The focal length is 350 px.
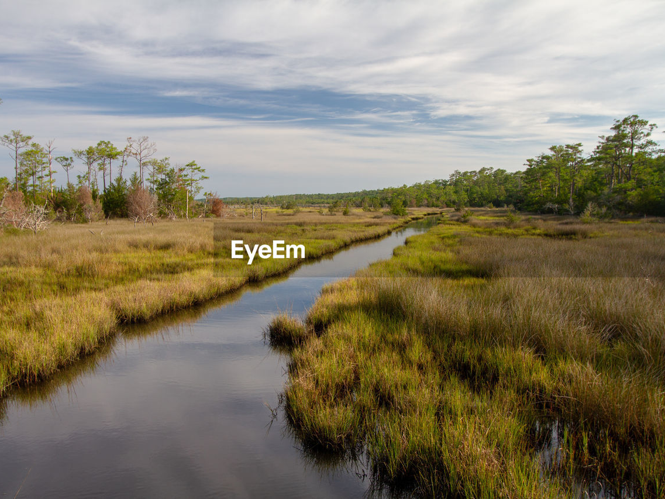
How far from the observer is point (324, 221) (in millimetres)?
44706

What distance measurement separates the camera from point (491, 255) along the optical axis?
15607 mm

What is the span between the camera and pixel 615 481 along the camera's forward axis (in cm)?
367

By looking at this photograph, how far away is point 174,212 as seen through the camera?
48279 mm

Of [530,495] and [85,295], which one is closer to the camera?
[530,495]

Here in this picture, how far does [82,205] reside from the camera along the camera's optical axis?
4001 cm

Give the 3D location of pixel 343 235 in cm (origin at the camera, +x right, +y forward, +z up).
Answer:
(95, 3070, 123)

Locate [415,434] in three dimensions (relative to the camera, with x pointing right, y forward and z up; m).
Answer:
(0.99, 4.18, -2.21)

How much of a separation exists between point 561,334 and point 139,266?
590 inches

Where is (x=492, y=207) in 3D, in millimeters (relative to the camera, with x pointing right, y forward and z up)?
(36282, 80132, 9578)

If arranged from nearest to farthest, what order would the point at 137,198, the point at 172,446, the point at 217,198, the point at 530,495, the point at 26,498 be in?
1. the point at 530,495
2. the point at 26,498
3. the point at 172,446
4. the point at 137,198
5. the point at 217,198

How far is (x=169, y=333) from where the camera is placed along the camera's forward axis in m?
9.43

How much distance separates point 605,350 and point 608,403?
178 centimetres

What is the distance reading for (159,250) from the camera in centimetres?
1875

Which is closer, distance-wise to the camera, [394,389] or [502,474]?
[502,474]

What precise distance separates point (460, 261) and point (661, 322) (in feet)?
33.2

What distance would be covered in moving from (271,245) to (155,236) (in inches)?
281

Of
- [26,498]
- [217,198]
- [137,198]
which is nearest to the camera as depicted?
[26,498]

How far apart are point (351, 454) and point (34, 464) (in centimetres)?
413

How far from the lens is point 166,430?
5.21m

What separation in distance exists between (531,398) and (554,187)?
227 ft

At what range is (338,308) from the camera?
968 cm
